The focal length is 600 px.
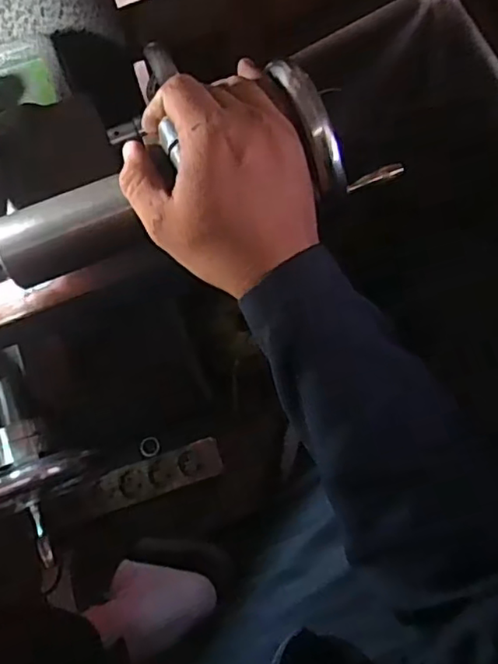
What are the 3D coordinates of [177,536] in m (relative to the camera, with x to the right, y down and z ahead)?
(-0.102, 0.286, 0.864)

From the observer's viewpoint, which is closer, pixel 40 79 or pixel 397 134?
pixel 40 79

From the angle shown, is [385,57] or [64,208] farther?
[385,57]

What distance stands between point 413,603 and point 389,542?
38mm

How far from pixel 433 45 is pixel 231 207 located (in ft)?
3.756

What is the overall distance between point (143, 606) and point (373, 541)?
0.496 meters

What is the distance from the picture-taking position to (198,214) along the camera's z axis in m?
0.307

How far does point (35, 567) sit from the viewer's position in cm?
86.0

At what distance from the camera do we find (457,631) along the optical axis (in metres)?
0.340

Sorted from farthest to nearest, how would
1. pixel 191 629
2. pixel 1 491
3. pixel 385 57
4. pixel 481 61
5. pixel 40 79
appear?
pixel 385 57, pixel 481 61, pixel 191 629, pixel 40 79, pixel 1 491

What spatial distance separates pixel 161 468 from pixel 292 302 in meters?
0.627

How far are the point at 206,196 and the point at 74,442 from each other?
2.165ft

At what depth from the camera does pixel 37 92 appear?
0.638 meters

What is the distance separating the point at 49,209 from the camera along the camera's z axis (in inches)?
14.34

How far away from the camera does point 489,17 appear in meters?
1.137

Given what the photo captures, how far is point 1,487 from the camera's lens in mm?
463

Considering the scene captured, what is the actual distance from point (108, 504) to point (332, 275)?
2.152 feet

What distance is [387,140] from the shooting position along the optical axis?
136.0 cm

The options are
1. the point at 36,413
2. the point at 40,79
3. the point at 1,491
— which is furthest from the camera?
the point at 36,413

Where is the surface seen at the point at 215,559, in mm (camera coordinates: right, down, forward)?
(-46, 314, 857)

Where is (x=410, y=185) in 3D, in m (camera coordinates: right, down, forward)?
(0.378, -0.346, 1.372)

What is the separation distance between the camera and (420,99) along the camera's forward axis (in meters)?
1.271

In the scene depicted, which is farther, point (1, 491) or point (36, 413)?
point (36, 413)
